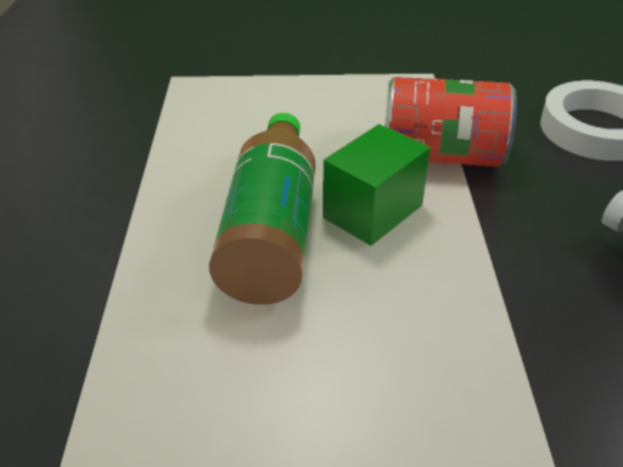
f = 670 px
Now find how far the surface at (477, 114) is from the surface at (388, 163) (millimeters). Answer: 104 millimetres.
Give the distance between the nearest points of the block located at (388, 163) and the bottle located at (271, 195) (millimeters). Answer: 8 millimetres.
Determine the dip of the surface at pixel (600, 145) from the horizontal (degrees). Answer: 90 deg.
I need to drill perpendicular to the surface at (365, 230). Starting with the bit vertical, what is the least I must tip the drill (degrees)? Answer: 90 deg.
